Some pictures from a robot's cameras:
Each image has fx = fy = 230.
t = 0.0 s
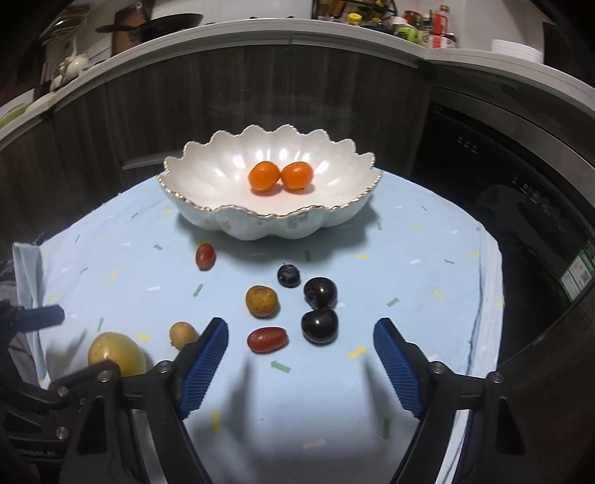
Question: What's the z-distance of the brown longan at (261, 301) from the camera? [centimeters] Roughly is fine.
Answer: The brown longan at (261, 301) sits about 17 cm away.

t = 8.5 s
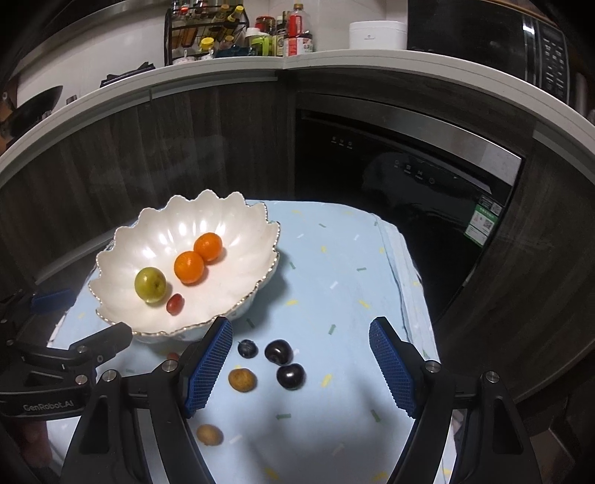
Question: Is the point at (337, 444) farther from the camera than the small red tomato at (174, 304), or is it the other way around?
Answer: The small red tomato at (174, 304) is the farther one.

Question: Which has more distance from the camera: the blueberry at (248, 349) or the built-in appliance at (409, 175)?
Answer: That would be the built-in appliance.

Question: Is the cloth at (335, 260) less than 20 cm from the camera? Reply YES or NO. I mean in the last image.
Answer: NO

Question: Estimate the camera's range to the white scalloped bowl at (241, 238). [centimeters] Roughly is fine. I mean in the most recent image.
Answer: Its depth is about 36 cm.

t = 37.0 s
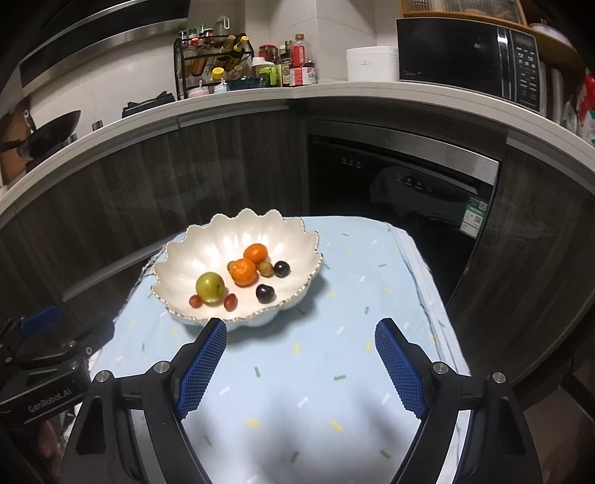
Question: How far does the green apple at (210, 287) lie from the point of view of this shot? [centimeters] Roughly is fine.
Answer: The green apple at (210, 287) sits about 33 cm away.

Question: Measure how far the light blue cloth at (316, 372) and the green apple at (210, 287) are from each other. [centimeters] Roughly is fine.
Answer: They're about 19 cm apart.

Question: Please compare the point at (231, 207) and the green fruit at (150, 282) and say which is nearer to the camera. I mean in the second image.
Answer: Going with the green fruit at (150, 282).

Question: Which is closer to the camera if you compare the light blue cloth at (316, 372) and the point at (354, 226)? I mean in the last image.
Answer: Pretty sure it's the light blue cloth at (316, 372).

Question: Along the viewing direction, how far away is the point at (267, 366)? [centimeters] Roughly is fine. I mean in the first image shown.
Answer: Somewhere near 15 cm.

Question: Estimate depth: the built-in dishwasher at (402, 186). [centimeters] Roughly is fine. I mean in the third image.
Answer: Roughly 50 cm.

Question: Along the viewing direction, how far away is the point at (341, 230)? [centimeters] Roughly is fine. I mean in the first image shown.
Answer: About 27 cm from the camera.

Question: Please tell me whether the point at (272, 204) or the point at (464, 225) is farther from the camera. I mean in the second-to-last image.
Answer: The point at (272, 204) is deeper.

